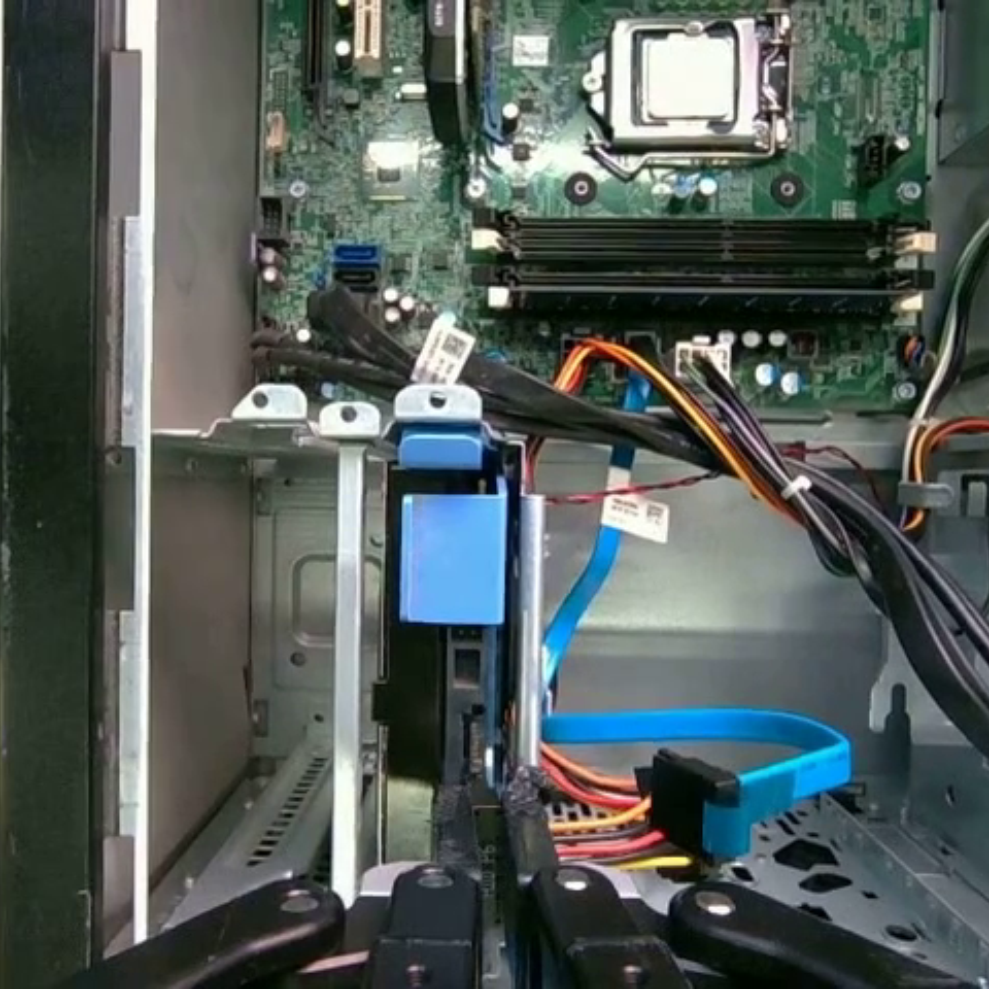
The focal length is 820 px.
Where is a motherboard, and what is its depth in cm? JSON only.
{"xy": [542, 174], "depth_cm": 30.0}
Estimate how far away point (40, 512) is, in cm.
15.2
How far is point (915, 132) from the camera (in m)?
0.29
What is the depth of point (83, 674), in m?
0.15
